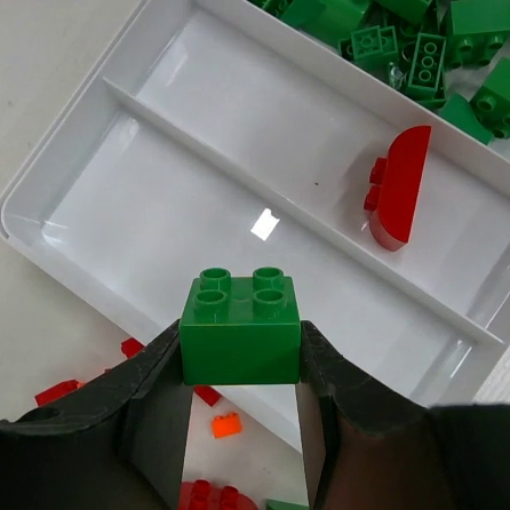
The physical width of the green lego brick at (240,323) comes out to 31 millimeters.
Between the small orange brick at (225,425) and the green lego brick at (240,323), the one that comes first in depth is the green lego brick.
